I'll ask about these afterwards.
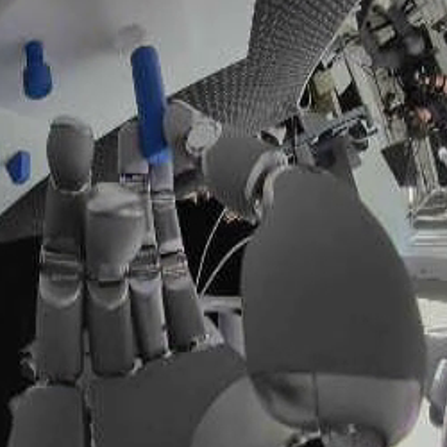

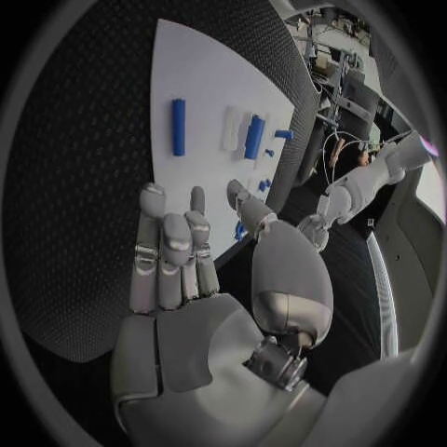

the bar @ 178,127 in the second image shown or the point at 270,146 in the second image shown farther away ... the point at 270,146 in the second image shown
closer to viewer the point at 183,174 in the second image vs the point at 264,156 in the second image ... the point at 183,174 in the second image
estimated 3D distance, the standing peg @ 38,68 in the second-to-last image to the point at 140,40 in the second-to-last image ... 2.5 inches
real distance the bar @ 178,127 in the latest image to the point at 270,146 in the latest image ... 10.0 inches
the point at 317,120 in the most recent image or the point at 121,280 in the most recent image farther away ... the point at 317,120 in the most recent image
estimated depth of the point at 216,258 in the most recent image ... 15.1 inches
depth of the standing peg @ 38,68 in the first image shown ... 2.9 inches
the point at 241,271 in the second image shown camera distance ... 19.4 inches
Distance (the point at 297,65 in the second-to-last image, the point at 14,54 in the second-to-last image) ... 12.1 inches
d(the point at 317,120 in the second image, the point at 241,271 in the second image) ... 54.4 inches
